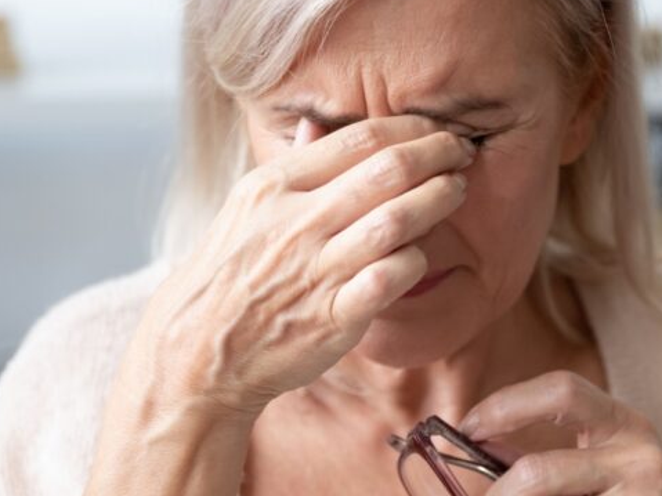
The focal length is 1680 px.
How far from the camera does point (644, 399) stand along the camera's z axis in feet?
4.48

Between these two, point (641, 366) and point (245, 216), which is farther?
point (641, 366)

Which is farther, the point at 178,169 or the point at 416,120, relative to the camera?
the point at 178,169

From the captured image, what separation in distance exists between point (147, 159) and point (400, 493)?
1.45 meters

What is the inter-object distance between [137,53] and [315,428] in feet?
4.61

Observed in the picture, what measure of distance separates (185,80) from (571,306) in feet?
1.26

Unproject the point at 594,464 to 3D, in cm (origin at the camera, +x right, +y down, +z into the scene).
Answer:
(18, 14, 111)

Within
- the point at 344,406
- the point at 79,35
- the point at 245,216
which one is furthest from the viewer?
the point at 79,35

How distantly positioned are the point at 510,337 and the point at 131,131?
52.9 inches

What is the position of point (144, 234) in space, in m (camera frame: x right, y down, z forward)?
(-0.30, -0.02, 2.70)

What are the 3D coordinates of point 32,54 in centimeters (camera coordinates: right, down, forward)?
(-46, -30, 263)

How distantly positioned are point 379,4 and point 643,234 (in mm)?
421

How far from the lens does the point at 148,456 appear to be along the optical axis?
1.09 meters

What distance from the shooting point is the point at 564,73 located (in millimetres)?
1182

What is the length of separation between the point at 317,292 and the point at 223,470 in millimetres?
148

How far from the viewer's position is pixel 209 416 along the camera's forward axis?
1.07m

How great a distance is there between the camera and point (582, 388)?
1.12 meters

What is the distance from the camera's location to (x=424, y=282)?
45.1 inches

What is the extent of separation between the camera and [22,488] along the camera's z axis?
130cm

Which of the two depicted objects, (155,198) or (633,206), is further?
(155,198)

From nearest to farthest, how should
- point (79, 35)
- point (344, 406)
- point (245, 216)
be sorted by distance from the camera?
point (245, 216) < point (344, 406) < point (79, 35)

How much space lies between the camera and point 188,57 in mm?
1281

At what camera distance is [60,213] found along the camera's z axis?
2691mm
